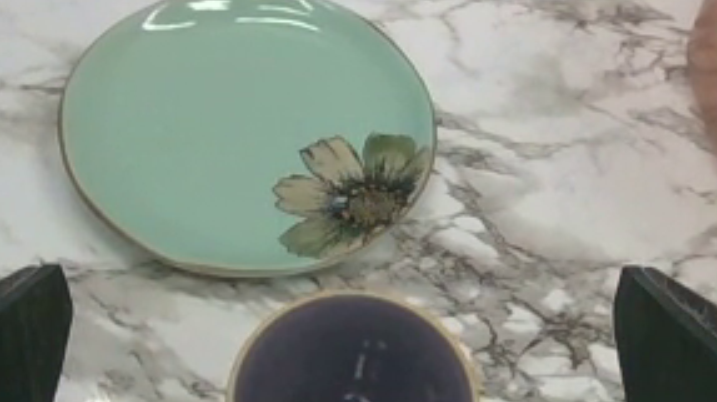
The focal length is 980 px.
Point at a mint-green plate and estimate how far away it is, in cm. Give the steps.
Pixel: (243, 126)
Edges: (61, 132), (433, 132)
Size in pixels = 433 - 61 = 372 px
True size ≈ 19.6 cm
Depth = focal length · true size / size in pixels = 980 · 19.6 / 372 = 51.6 cm
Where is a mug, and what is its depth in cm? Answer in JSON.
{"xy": [351, 400], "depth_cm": 39.2}
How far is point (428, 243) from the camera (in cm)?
51.5
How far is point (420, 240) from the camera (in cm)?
51.5
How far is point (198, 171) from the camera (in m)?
0.512
